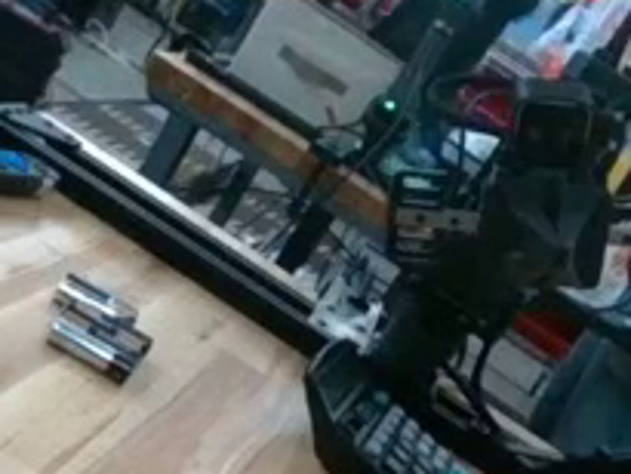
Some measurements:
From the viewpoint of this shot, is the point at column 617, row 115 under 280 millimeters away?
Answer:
nope
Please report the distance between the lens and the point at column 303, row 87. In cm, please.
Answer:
190.1 centimeters
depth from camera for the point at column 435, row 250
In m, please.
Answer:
0.614 meters
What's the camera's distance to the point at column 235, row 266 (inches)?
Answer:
32.1 inches
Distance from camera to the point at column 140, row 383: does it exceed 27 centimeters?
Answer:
yep
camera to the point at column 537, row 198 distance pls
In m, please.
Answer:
0.591 meters
